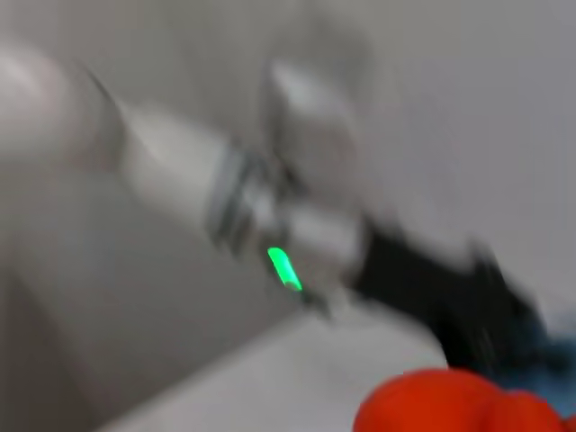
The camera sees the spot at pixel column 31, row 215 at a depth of 0.972m.
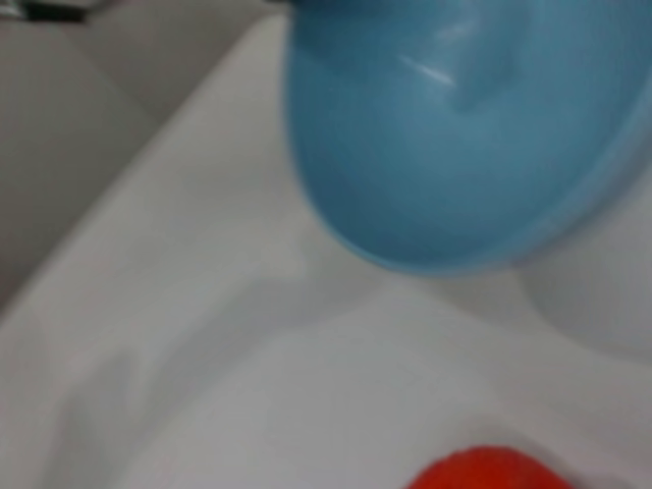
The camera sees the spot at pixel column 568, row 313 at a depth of 0.291m.
